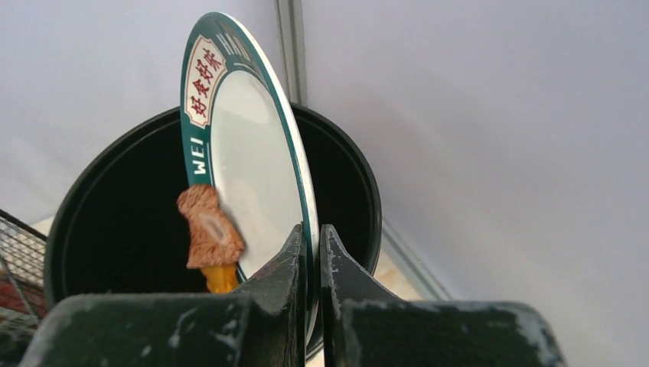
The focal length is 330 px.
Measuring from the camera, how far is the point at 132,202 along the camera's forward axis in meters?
0.297

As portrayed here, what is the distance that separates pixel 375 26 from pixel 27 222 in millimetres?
613

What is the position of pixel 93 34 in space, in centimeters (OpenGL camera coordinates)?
(-28.6, 18.7, -40.5)

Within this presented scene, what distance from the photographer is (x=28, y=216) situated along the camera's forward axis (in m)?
0.528

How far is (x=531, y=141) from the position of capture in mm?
254

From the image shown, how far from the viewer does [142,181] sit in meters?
0.302

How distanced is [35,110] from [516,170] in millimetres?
568

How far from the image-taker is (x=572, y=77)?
0.685 ft

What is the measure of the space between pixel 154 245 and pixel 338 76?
0.320 metres

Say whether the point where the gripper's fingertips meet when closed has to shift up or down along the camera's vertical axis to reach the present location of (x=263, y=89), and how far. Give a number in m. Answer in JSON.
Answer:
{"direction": "up", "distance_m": 0.073}

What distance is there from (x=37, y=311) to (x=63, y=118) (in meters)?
0.258

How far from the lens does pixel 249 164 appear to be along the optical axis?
218 millimetres

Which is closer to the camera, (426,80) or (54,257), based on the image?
(54,257)

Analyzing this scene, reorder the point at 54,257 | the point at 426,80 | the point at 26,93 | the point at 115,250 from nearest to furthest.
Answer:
the point at 54,257, the point at 115,250, the point at 426,80, the point at 26,93

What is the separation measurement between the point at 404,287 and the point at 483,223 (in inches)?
6.96

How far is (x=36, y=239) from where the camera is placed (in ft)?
1.260

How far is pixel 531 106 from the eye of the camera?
0.241 m

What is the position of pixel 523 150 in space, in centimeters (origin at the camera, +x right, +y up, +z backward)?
(16.0, 2.9, -26.3)

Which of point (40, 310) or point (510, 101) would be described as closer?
point (510, 101)

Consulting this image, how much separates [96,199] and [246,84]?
0.167m

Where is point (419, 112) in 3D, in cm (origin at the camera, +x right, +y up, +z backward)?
(10.1, 7.8, -35.4)

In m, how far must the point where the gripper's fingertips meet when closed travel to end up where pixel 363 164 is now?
0.124

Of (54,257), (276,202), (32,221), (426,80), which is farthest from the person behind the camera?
(32,221)

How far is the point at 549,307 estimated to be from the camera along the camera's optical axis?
0.318m

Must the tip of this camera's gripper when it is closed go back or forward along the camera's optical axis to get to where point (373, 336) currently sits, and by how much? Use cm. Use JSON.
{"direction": "back", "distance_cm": 11.7}

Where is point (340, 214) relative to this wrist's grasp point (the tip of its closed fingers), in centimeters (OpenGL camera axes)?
(1.9, -0.7, -17.0)

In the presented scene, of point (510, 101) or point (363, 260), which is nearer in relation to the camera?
point (363, 260)
